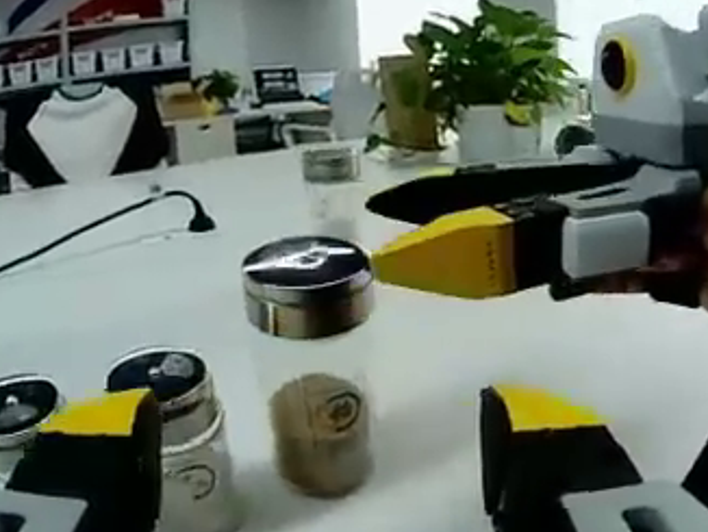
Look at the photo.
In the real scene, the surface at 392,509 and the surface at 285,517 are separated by 50 mm, point to point.
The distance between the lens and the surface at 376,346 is 336 mm.
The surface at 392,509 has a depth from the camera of 199 mm.
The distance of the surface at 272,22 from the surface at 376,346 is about 5358 mm.
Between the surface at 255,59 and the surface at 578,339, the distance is 5224 mm.
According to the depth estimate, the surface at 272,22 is 4747 mm from the camera.
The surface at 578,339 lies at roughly 317 mm from the camera.
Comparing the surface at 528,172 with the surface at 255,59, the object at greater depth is the surface at 255,59.
